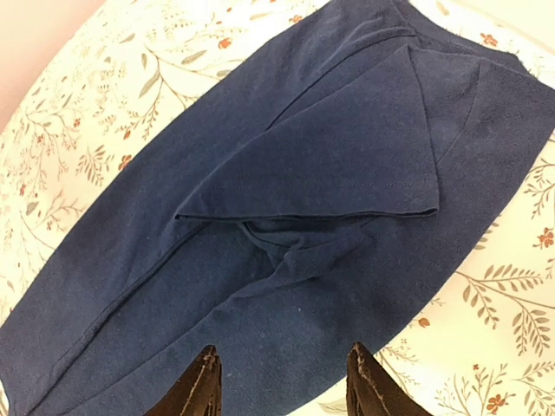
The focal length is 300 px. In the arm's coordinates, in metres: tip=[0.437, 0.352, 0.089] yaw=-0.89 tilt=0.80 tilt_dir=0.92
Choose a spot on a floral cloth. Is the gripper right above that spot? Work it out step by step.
Floral cloth: pixel (474, 355)
Going straight down, the gripper lands at: (311, 335)
Gap right in the picture ≈ 0.100 m
Gap up in the picture ≈ -0.024 m
Picture right, in the arm's axes = (cos(yaw), sin(yaw)) = (cos(-0.89), sin(-0.89)) = (0.629, -0.777)
Picture up, in the arm's axes = (-sin(yaw), cos(yaw)) = (0.777, 0.629)
Move = gap right × picture right + gap up × picture up = 0.100 × (0.629, -0.777) + (-0.024) × (0.777, 0.629) = (0.044, -0.093) m
Goal = tip + move = (0.437, 0.352) + (0.044, -0.093) = (0.481, 0.259) m
Length of the move = √(0.044² + (-0.093)²) = 0.103 m
Lined up (within 0.02 m)? 0.103 ≥ 0.02, so no
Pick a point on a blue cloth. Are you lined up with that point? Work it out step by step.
Blue cloth: pixel (286, 225)
Going straight down, the gripper lands at: (311, 335)
Gap right in the picture ≈ -0.012 m
Gap up in the picture ≈ 0.065 m
Picture right, in the arm's axes = (cos(yaw), sin(yaw)) = (cos(-0.89), sin(-0.89)) = (0.629, -0.777)
Picture up, in the arm's axes = (-sin(yaw), cos(yaw)) = (0.777, 0.629)
Move = gap right × picture right + gap up × picture up = -0.012 × (0.629, -0.777) + 0.065 × (0.777, 0.629) = (0.043, 0.050) m
Goal = tip + move = (0.437, 0.352) + (0.043, 0.050) = (0.480, 0.402) m
Length of the move = √(0.043² + 0.050²) = 0.066 m
Lined up (within 0.02 m)? 0.066 ≥ 0.02, so no
